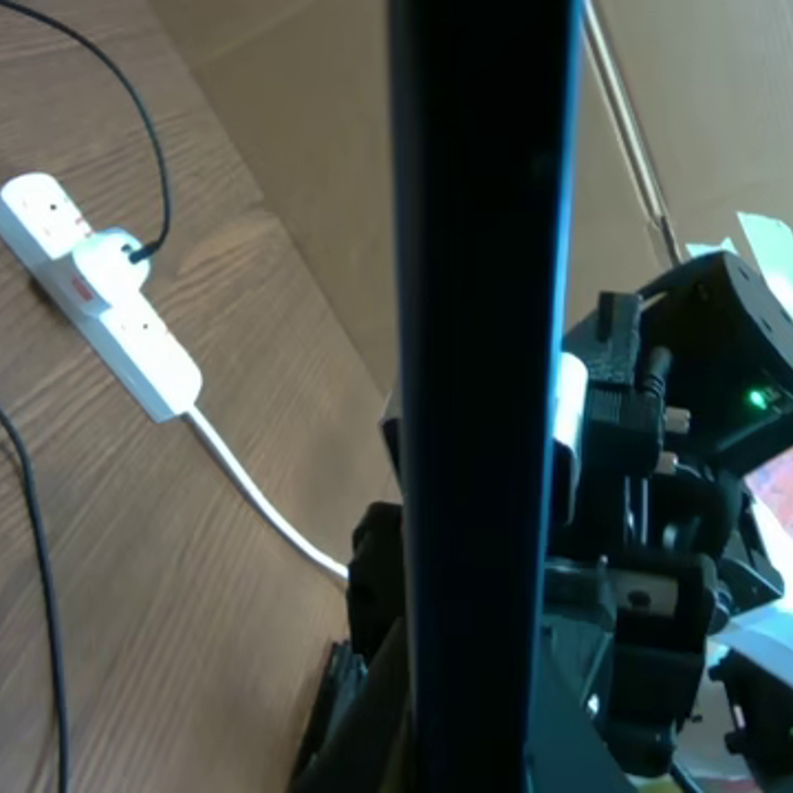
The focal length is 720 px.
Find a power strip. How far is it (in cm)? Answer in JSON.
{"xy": [73, 256], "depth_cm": 49.4}
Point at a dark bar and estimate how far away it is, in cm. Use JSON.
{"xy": [485, 62], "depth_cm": 4.3}
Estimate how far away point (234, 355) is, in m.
0.71
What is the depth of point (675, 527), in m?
0.26
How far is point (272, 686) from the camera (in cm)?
60.5
